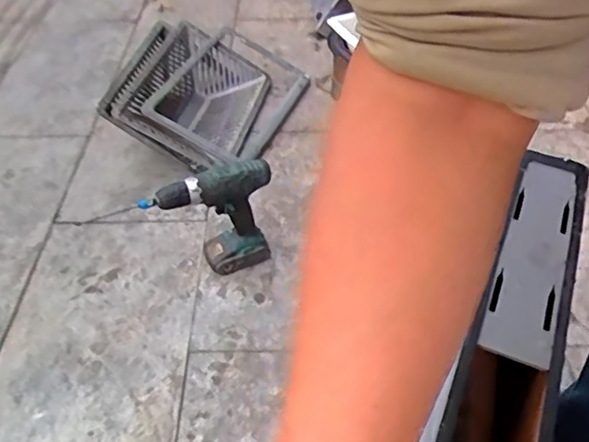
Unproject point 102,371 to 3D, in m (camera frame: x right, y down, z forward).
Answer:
(-0.319, 0.251, 0.964)

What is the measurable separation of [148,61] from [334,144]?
4.697 feet

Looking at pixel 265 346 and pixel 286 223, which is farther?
pixel 286 223

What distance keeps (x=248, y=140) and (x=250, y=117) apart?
93mm

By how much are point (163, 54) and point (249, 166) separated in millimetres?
774

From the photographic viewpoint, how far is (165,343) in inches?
38.68

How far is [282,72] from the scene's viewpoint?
63.85 inches

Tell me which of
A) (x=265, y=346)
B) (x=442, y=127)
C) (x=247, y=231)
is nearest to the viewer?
(x=442, y=127)

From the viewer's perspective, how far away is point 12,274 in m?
1.21

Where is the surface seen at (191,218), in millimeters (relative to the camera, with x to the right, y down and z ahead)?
(-214, -6, 1205)

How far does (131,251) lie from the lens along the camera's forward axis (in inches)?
45.98

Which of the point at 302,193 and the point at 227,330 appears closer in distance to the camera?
the point at 227,330

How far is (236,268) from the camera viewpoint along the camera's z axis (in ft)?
3.56

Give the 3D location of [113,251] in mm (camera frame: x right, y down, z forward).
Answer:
(-369, 62, 1183)

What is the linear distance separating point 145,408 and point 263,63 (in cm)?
105.0

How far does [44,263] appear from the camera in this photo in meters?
1.20

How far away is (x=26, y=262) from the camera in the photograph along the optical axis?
1233mm

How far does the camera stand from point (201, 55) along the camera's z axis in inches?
62.42

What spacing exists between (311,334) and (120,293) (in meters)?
0.90

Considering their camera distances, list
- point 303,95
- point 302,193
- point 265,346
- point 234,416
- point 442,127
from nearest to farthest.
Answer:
point 442,127
point 234,416
point 265,346
point 302,193
point 303,95

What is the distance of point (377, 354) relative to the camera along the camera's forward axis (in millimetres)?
237

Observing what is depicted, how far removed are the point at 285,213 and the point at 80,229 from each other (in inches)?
17.64

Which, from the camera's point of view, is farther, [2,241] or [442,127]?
[2,241]
